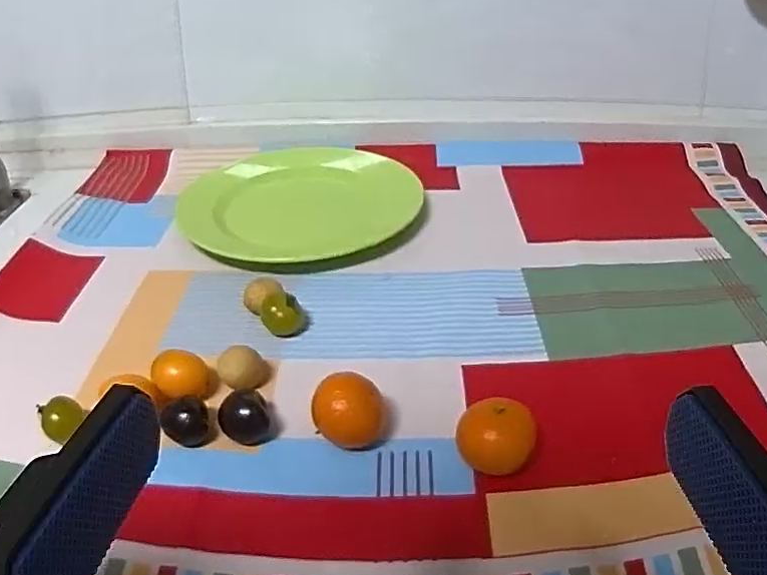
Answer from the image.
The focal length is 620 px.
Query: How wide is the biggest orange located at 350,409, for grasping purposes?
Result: 38 millimeters
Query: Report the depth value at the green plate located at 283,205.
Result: 553 millimeters
